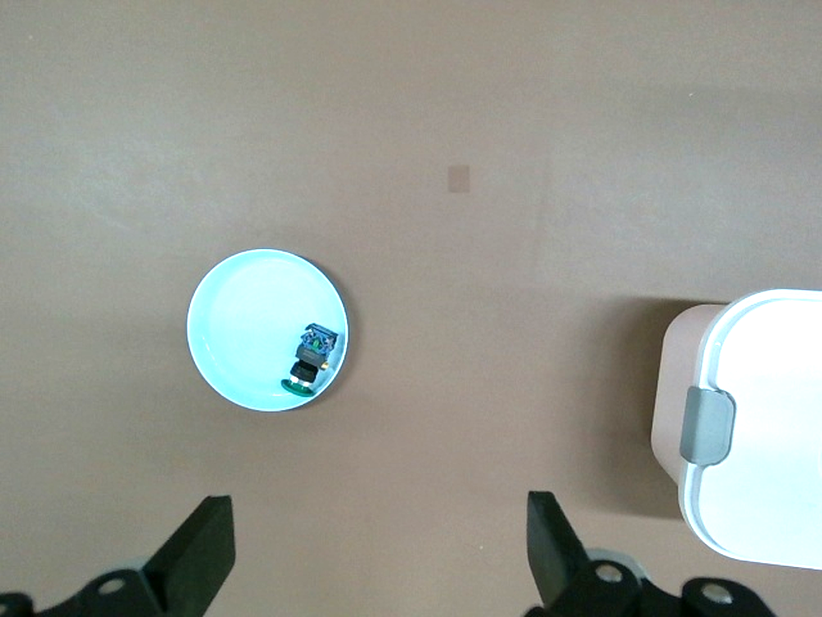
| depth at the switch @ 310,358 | 54 cm. |
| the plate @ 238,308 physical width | 19 cm. |
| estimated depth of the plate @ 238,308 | 58 cm. |
